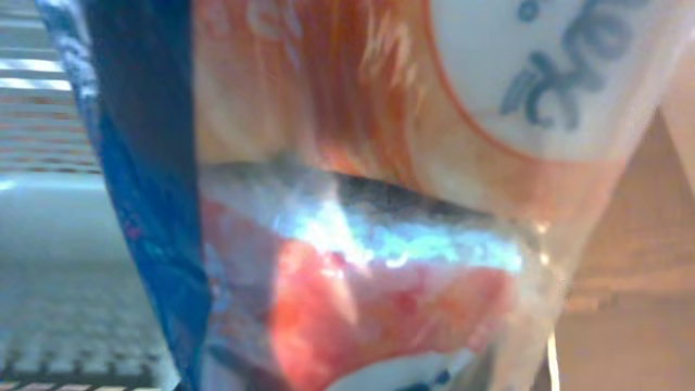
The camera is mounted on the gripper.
Input: How far is pixel 32,329 from where the picture was taken? No need to be exact.
Output: 395 mm
Input: What is the depth value of pixel 678,95? No need to be exact.
Output: 497 mm
Input: Give the depth of pixel 58,230 relative to the camera. No need to be exact.
Output: 432 mm
